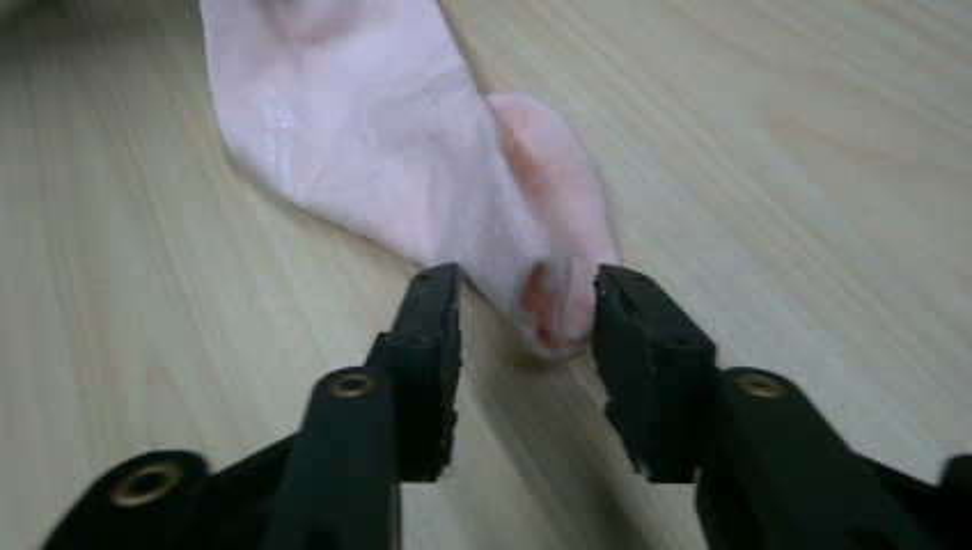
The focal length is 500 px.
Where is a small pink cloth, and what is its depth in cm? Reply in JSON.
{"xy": [448, 173], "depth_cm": 11.0}
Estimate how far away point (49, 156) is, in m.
0.177
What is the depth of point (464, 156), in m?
0.108
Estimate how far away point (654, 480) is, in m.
0.074
